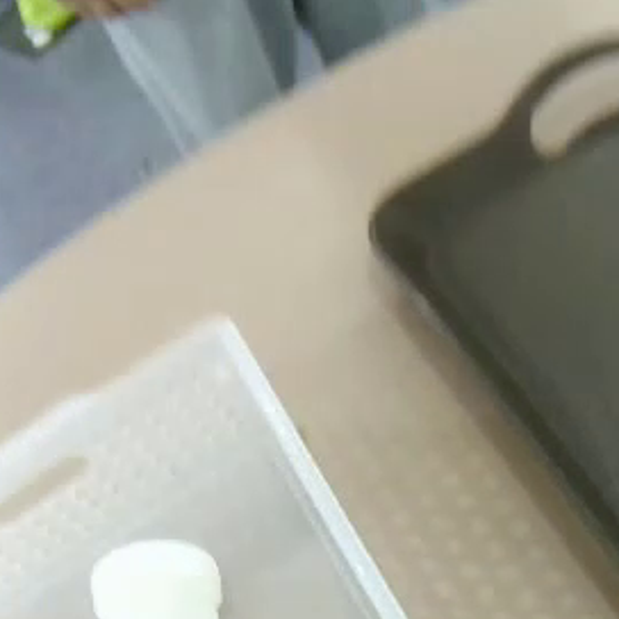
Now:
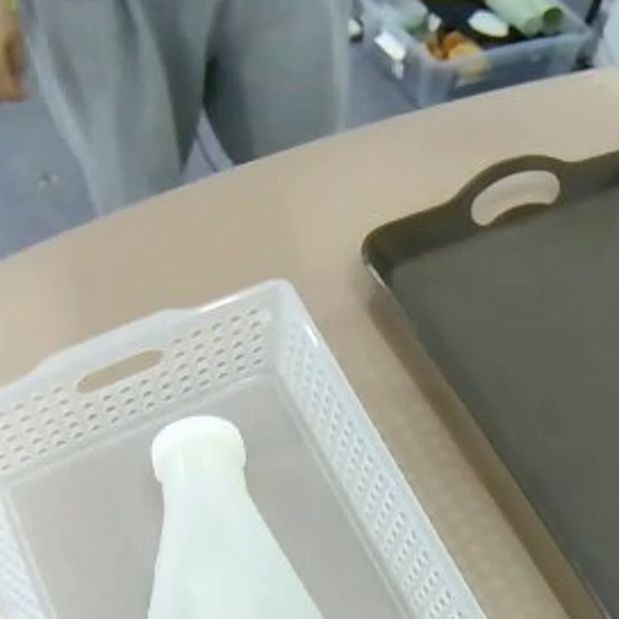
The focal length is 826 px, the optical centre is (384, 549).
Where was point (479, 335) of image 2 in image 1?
[561, 324]
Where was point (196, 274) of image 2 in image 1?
[166, 307]
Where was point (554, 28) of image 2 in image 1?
out of view
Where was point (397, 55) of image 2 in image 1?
out of view
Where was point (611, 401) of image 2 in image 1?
out of view
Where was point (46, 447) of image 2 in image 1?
out of view
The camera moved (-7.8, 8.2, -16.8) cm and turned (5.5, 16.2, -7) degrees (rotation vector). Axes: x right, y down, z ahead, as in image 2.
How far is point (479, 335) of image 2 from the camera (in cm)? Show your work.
In image 1: (561, 324)
Lens distortion: too large to triangulate
Depth ≈ 54.1 cm
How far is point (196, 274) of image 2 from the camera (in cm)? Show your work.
In image 1: (166, 307)
Lens distortion: too large to triangulate
Depth ≈ 53.4 cm
